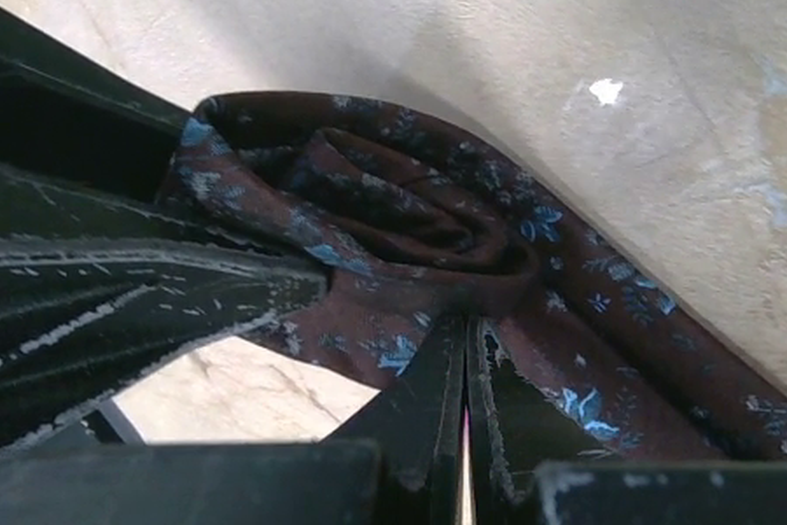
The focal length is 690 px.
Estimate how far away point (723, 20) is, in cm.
13.1
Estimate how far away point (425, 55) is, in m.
0.166
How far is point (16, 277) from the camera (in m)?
0.098
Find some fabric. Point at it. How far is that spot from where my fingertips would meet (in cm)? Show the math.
Where the fingertips would meet: pixel (465, 328), depth ~ 14.9 cm
Fabric: pixel (425, 224), depth ~ 14.3 cm
Forward = object depth - fingertip depth = 14.3 - 14.9 = -0.6 cm
Right of the fingertips ~ -0.8 cm
Down from the fingertips ~ -2.2 cm
Distance = sqrt(forward**2 + right**2 + down**2) = sqrt((-0.6)**2 + (-0.8)**2 + (-2.2)**2) = 2.4 cm
